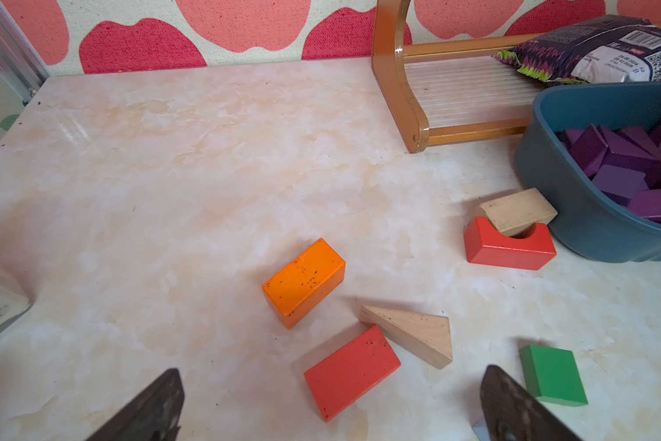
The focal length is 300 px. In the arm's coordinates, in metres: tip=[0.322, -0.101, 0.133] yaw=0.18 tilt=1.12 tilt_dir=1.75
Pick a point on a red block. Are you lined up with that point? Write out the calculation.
Red block: pixel (340, 378)
Where the gripper would land, going straight down: (327, 414)
Offset right in the image ≈ 0.009 m
Offset up in the image ≈ 0.019 m
Image right, in the arm's axes = (cos(yaw), sin(yaw)) = (cos(0.18), sin(0.18)) = (0.984, 0.179)
Image up, in the arm's axes = (-sin(yaw), cos(yaw)) = (-0.179, 0.984)
Move = offset right × image right + offset up × image up = 0.009 × (0.984, 0.179) + 0.019 × (-0.179, 0.984) = (0.005, 0.020) m
Target = tip + move = (0.322, -0.101) + (0.005, 0.020) = (0.327, -0.081) m
Length of the move = √(0.005² + 0.020²) = 0.021 m
Lined up (within 0.02 m)? 0.021 ≥ 0.02, so no
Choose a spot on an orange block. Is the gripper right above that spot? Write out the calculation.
Orange block: pixel (311, 276)
Where the gripper would land, going straight down: (327, 414)
Offset right in the image ≈ -0.011 m
Offset up in the image ≈ 0.079 m
Image right, in the arm's axes = (cos(yaw), sin(yaw)) = (cos(0.18), sin(0.18)) = (0.984, 0.179)
Image up, in the arm's axes = (-sin(yaw), cos(yaw)) = (-0.179, 0.984)
Move = offset right × image right + offset up × image up = -0.011 × (0.984, 0.179) + 0.079 × (-0.179, 0.984) = (-0.025, 0.076) m
Target = tip + move = (0.322, -0.101) + (-0.025, 0.076) = (0.297, -0.025) m
Length of the move = √((-0.025)² + 0.076²) = 0.080 m
Lined up (within 0.02 m)? 0.080 ≥ 0.02, so no
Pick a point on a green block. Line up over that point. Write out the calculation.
Green block: pixel (551, 371)
Where the gripper would land, going straight down: (327, 414)
Offset right in the image ≈ 0.148 m
Offset up in the image ≈ 0.023 m
Image right, in the arm's axes = (cos(yaw), sin(yaw)) = (cos(0.18), sin(0.18)) = (0.984, 0.179)
Image up, in the arm's axes = (-sin(yaw), cos(yaw)) = (-0.179, 0.984)
Move = offset right × image right + offset up × image up = 0.148 × (0.984, 0.179) + 0.023 × (-0.179, 0.984) = (0.142, 0.049) m
Target = tip + move = (0.322, -0.101) + (0.142, 0.049) = (0.464, -0.052) m
Length of the move = √(0.142² + 0.049²) = 0.150 m
Lined up to begin with (within 0.02 m)? 0.150 ≥ 0.02, so no
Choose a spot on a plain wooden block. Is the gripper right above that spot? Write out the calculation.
Plain wooden block: pixel (513, 212)
Where the gripper would land, going straight down: (327, 414)
Offset right in the image ≈ 0.158 m
Offset up in the image ≈ 0.134 m
Image right, in the arm's axes = (cos(yaw), sin(yaw)) = (cos(0.18), sin(0.18)) = (0.984, 0.179)
Image up, in the arm's axes = (-sin(yaw), cos(yaw)) = (-0.179, 0.984)
Move = offset right × image right + offset up × image up = 0.158 × (0.984, 0.179) + 0.134 × (-0.179, 0.984) = (0.131, 0.160) m
Target = tip + move = (0.322, -0.101) + (0.131, 0.160) = (0.453, 0.059) m
Length of the move = √(0.131² + 0.160²) = 0.207 m
Lined up (within 0.02 m)? 0.207 ≥ 0.02, so no
